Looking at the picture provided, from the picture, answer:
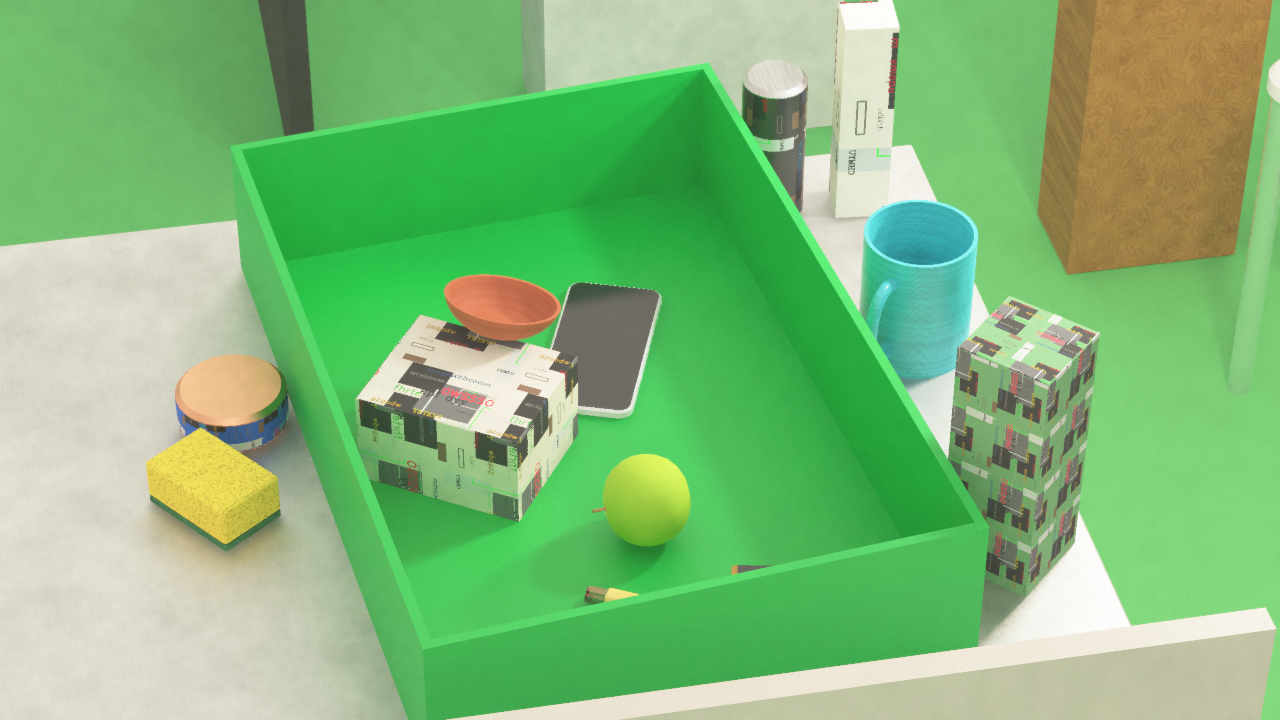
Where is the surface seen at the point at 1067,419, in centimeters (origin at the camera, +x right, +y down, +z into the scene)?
(29.9, 4.2, 226.9)

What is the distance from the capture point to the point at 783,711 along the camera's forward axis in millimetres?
2005

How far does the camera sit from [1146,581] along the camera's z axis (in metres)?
3.713

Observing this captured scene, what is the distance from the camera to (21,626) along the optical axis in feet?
7.573

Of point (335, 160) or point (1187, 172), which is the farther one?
point (1187, 172)

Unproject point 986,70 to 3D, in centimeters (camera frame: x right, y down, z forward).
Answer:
(48.5, -40.5, 453.2)

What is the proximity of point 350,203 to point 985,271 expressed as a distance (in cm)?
168.7

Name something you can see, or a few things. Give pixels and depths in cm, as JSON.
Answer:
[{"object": "phone", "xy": [607, 343], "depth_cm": 254.6}, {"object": "can", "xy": [779, 119], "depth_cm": 261.5}]

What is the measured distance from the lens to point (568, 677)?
2177 mm

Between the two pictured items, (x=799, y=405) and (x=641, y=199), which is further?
(x=641, y=199)

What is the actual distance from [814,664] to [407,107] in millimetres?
2321

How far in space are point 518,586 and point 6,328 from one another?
51.4 cm

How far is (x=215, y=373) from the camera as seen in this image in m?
2.476

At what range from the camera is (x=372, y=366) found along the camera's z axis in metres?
2.535

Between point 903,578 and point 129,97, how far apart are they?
2.472 m

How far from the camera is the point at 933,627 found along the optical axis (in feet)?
7.413

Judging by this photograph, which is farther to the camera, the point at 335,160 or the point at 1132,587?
the point at 1132,587

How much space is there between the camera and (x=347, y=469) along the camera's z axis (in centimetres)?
228.8
